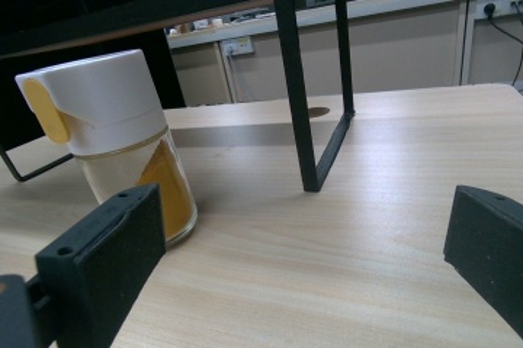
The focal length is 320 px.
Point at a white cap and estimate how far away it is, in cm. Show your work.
Position in the image: (92, 97)
Endpoints: (80, 61), (104, 151)
Span in the image = sqrt((104 - 80)**2 + (151 - 61)**2) = 93 px
Actual span ~ 3.9 cm
Depth = focal length * actual span / span in the image = 320 * 3.9 / 93 = 13.4 cm
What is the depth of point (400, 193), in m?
0.198
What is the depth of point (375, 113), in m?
0.340
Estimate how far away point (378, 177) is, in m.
0.219
